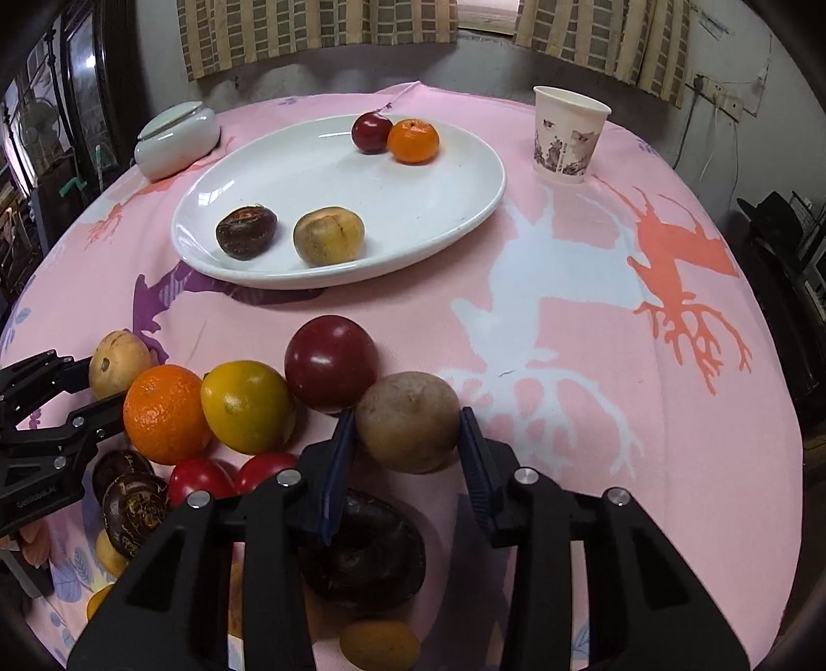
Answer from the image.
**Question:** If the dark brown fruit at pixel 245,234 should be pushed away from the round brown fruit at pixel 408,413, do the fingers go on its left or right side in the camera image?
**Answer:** right

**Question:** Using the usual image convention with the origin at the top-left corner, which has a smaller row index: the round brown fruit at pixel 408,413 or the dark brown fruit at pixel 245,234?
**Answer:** the dark brown fruit

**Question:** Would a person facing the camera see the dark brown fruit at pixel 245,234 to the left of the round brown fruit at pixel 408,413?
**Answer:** no

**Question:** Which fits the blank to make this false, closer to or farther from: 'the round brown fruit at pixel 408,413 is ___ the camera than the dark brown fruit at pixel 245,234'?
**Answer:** farther from

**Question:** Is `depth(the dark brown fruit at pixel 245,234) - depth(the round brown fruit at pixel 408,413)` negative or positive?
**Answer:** positive

